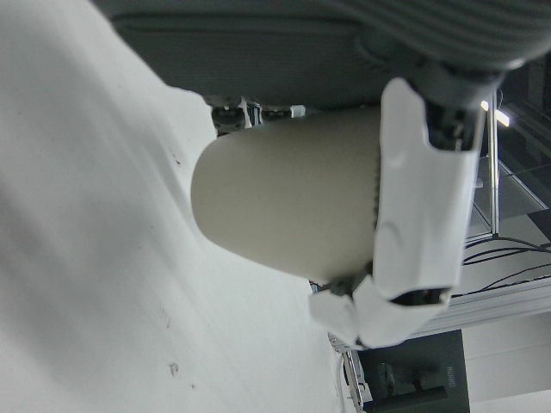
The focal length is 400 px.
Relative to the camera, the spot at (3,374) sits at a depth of 11.6 centimetres.
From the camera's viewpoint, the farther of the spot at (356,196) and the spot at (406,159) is the spot at (356,196).
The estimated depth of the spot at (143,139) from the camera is 24.2 centimetres.
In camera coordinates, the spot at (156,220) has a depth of 23.2 centimetres.
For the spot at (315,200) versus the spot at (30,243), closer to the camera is the spot at (315,200).
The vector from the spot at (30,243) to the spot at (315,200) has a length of 10.2 centimetres.
